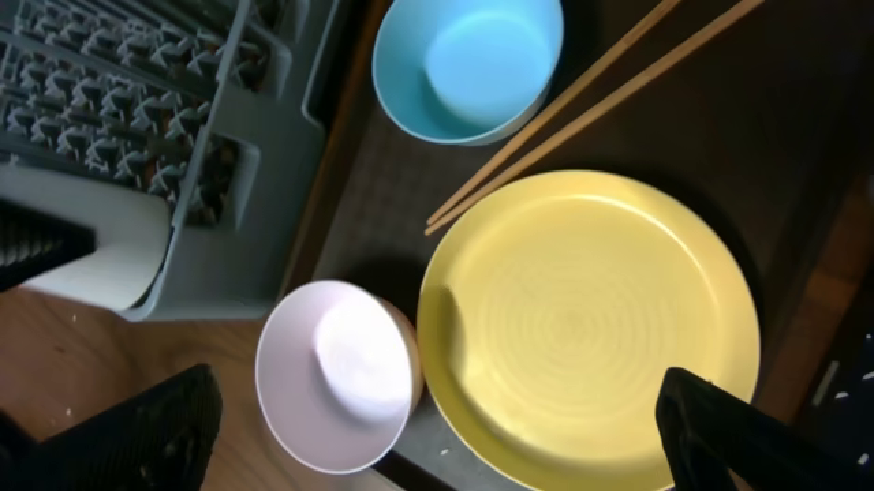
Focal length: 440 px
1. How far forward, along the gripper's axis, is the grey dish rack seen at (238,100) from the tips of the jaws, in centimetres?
About 21.9 cm, forward only.
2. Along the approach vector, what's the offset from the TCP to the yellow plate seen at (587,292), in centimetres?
16.0 cm.
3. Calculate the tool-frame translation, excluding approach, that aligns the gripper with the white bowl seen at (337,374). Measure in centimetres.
The sideways and vertical offset from the gripper's axis to the white bowl seen at (337,374) is 7.2 cm to the left and 15.4 cm down.
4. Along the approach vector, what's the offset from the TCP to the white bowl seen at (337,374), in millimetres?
Looks like 186 mm.
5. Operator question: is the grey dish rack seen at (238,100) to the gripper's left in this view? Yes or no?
yes
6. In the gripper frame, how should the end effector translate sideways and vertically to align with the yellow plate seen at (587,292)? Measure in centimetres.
Aligning the claw with the yellow plate seen at (587,292) in the gripper's frame takes 9.2 cm to the right and 6.7 cm down.
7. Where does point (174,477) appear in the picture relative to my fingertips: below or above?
In the picture, point (174,477) is below the fingertips.
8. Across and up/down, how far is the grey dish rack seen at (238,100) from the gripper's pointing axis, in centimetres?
Move 12.5 cm to the left and 3.8 cm up.
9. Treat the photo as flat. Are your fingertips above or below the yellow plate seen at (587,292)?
In the photo, the fingertips are below the yellow plate seen at (587,292).
